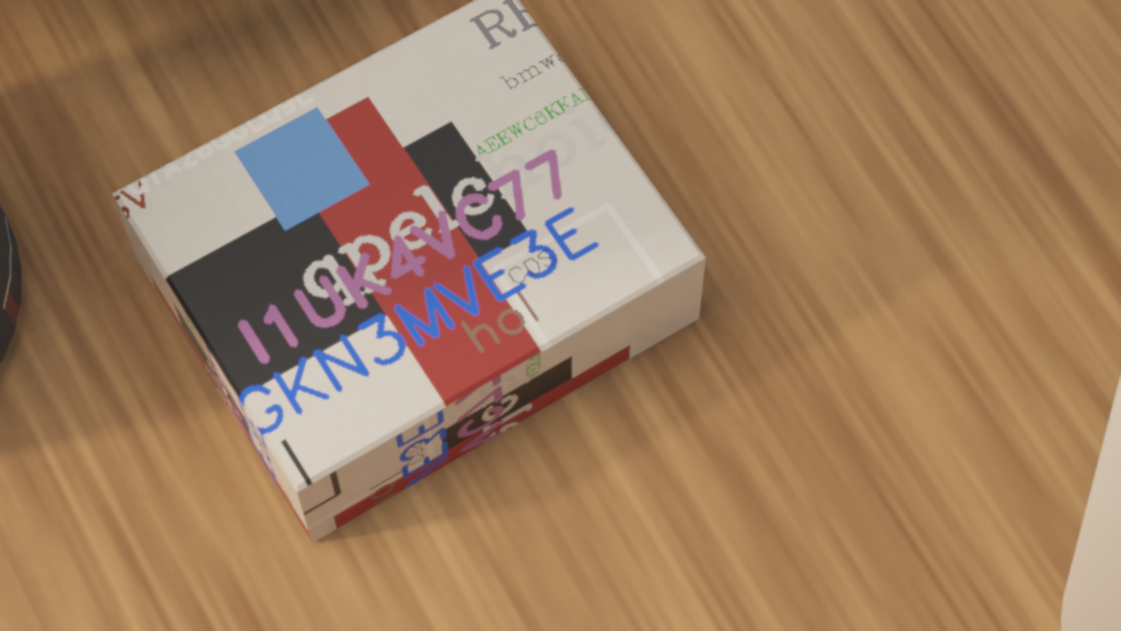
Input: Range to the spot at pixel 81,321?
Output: 45.7 centimeters
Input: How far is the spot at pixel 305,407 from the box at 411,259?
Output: 3.4 centimeters
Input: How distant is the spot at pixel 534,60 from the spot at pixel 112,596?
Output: 12.5 centimeters
